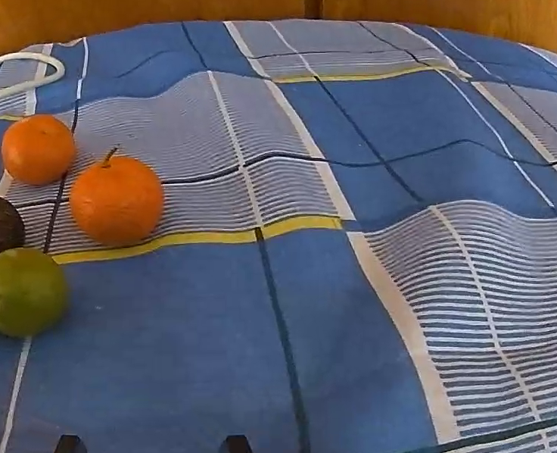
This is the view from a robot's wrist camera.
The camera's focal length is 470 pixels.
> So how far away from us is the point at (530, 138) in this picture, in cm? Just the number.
27.9
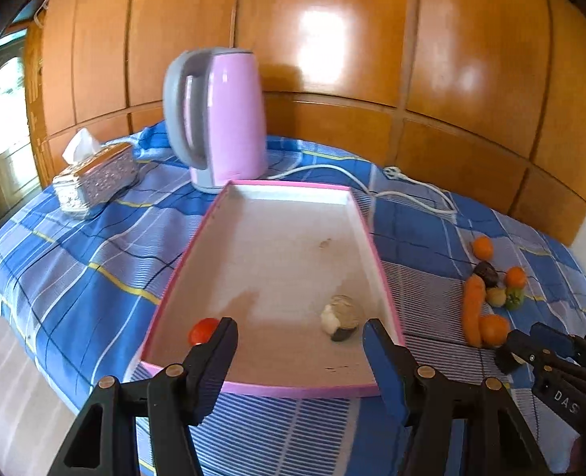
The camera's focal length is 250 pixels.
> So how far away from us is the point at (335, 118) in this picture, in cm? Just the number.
48.4
